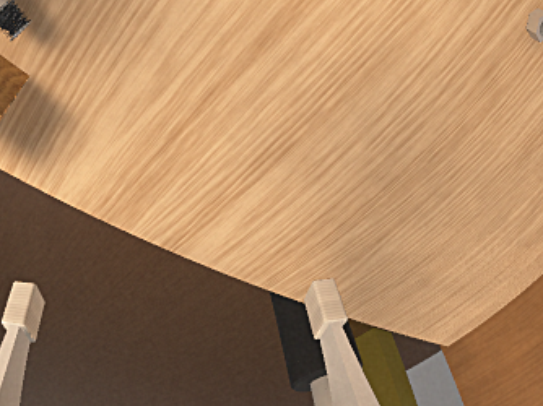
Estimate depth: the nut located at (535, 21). Maybe 15.7 cm.
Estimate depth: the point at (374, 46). Maybe 15.1 cm.
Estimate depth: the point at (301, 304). Maybe 44.3 cm.
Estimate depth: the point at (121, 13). Maybe 11.3 cm.
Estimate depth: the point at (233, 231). Maybe 21.0 cm.
